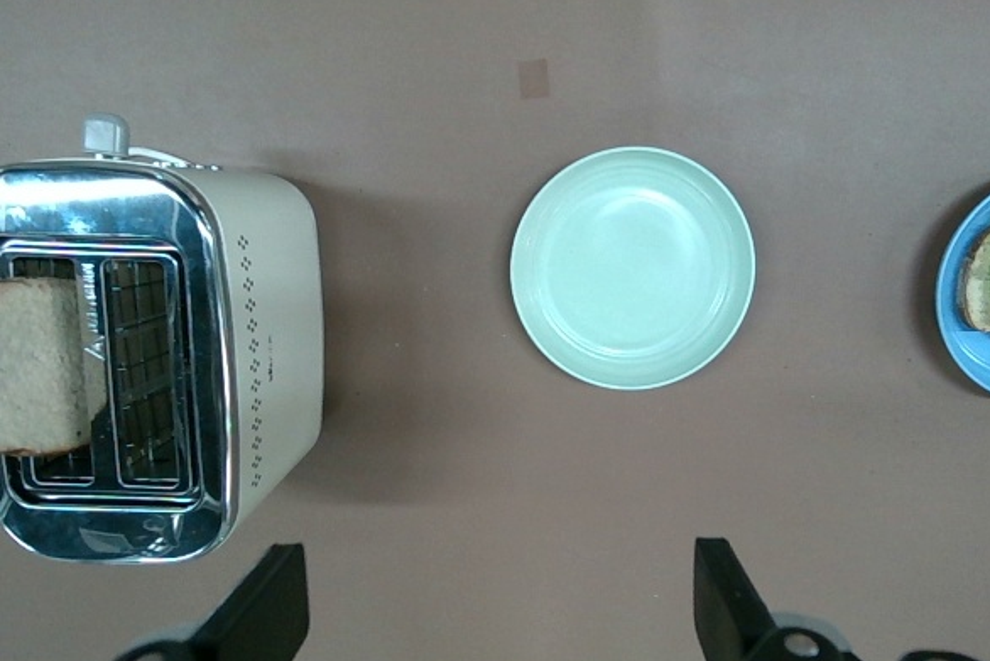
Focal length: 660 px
**Suppose a half-photo thumbnail must exclude the toaster. Which half, right or left, should it show?**
right

**Hit the toaster from its right side, as seen in the image: would it move toward the picture's middle?**
no

